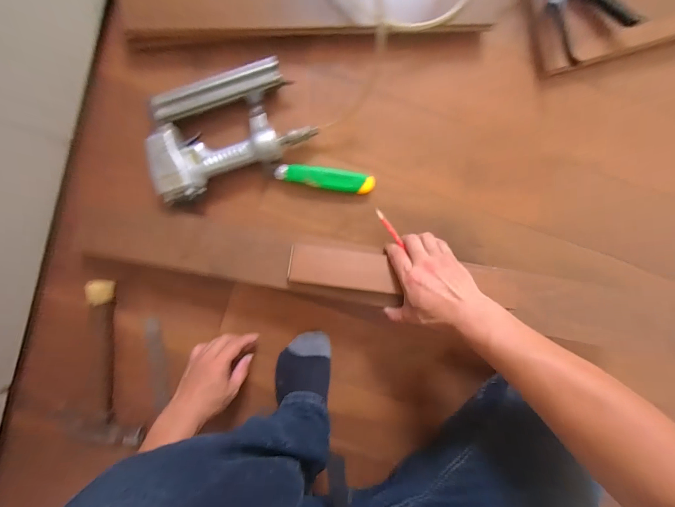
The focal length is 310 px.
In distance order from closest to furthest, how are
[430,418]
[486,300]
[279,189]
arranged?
1. [486,300]
2. [279,189]
3. [430,418]

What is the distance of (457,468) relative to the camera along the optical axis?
434 millimetres

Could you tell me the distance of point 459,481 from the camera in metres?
0.43

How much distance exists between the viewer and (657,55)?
0.52 m

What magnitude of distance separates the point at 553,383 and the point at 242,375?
1.367 feet

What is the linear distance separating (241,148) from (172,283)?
0.854 ft

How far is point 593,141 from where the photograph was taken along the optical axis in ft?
1.78

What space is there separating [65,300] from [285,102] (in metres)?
0.50

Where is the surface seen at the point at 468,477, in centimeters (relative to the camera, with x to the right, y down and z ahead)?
(18.0, 31.0, 43.3)

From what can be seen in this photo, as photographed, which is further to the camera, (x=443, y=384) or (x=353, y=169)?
(x=443, y=384)

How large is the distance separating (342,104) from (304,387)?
0.47 meters

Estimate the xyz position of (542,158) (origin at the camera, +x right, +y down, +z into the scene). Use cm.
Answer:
(34.3, -15.8, 54.6)

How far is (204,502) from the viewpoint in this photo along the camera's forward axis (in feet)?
0.57

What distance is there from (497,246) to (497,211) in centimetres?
6.1

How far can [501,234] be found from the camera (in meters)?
0.56

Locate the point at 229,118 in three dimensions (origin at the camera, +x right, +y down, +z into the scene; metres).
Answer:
(-0.179, -0.224, 0.519)

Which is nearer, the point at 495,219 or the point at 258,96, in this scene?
the point at 258,96

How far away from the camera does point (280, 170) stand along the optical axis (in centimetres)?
50.9

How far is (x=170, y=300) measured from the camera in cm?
53.9

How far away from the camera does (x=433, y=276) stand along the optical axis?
41.2cm

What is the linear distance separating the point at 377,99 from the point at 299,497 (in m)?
0.52

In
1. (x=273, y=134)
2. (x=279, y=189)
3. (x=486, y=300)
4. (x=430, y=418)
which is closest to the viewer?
(x=486, y=300)

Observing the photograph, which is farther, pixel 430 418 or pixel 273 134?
pixel 430 418
